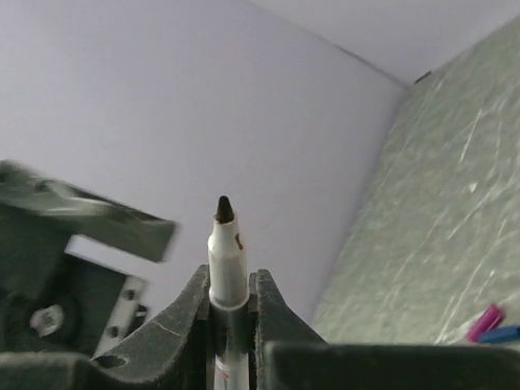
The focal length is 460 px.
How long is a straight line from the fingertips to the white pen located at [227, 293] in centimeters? 4
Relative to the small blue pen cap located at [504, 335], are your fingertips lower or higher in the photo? higher
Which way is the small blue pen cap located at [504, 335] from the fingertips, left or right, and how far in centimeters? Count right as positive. +22
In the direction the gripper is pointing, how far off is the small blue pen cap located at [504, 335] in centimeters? 10
